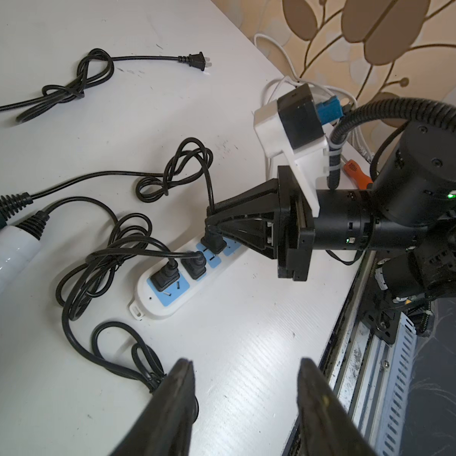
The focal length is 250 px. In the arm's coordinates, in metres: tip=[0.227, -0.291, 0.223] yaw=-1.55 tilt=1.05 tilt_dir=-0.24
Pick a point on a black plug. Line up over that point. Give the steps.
Black plug: at (216, 245)
Going straight down, the gripper lands at: (161, 380)
Offset right in the image ≈ 0.034 m
Offset up in the image ≈ 0.126 m
Image right, in the arm's axes = (cos(yaw), sin(yaw)) = (cos(-1.55), sin(-1.55)) = (0.021, -1.000)
Image up, in the arm's axes = (-sin(yaw), cos(yaw)) = (1.000, 0.021)
Move = offset right × image right + offset up × image up = 0.034 × (0.021, -1.000) + 0.126 × (1.000, 0.021) = (0.127, -0.031) m
Goal = tip + move = (0.227, -0.291) + (0.127, -0.031) = (0.354, -0.322) m
Distance to move = √(0.127² + (-0.031)²) = 0.131 m
Already lined up (within 0.02 m)? 0.131 ≥ 0.02, so no
